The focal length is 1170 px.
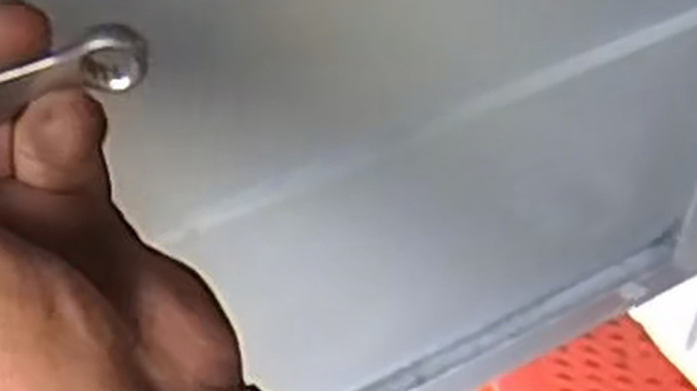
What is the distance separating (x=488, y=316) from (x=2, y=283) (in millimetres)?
651

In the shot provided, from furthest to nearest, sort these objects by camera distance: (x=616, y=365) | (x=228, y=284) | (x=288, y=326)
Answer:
1. (x=616, y=365)
2. (x=288, y=326)
3. (x=228, y=284)

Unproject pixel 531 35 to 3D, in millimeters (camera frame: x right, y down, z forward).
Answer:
(100, -88, 650)

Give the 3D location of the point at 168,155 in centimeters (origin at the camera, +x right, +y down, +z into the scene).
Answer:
(-8.8, -2.0, 56.5)

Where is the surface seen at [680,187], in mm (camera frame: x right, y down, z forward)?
(235, -6, 852)

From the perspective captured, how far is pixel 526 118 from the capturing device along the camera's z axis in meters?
0.682

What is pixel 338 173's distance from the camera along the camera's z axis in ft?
2.031

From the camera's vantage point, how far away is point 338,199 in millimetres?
631

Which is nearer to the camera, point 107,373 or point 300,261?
point 107,373

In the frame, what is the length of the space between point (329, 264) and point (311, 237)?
3.8 cm

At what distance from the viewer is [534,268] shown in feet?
2.721

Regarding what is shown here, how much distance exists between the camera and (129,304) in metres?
0.229

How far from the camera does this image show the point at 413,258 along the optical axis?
2.395ft

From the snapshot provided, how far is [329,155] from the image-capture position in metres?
0.612

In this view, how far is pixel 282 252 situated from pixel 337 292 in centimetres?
7.9

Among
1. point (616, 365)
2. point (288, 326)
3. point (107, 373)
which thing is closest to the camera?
point (107, 373)

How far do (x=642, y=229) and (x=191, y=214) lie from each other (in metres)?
0.409

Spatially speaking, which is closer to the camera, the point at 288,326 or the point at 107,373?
the point at 107,373

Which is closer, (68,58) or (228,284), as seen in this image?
(68,58)

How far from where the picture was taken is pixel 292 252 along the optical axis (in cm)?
64.4

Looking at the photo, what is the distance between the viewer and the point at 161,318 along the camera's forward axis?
9.11 inches

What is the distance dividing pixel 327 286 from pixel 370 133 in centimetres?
11.6

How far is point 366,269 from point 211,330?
47.1cm
